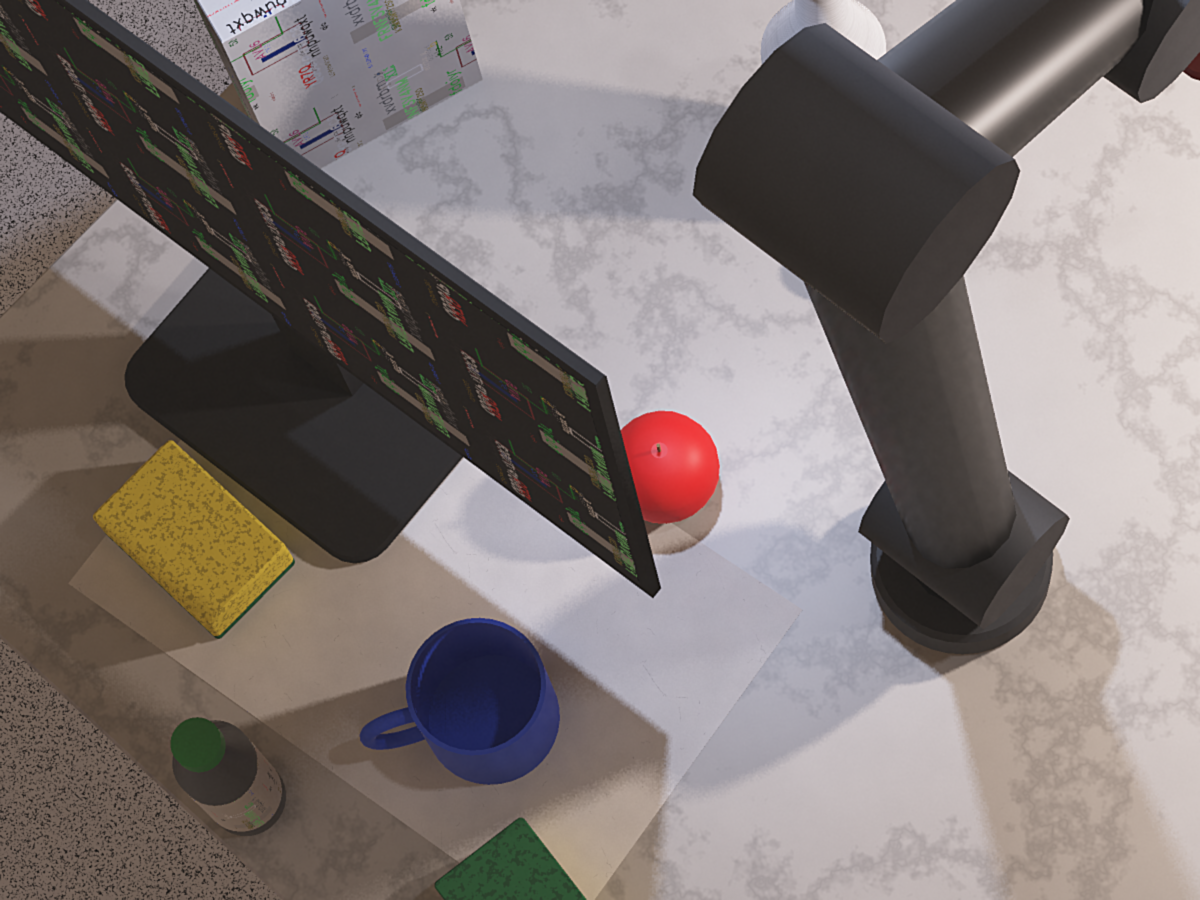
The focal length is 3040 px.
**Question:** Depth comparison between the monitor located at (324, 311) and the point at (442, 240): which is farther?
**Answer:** point at (442, 240)

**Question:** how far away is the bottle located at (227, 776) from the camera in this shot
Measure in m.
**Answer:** 1.79

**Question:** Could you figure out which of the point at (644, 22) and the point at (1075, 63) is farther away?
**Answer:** point at (644, 22)

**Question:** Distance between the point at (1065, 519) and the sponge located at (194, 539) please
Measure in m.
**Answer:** 0.55

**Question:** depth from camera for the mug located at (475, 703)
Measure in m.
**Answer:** 1.92

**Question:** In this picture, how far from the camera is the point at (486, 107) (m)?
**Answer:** 2.05

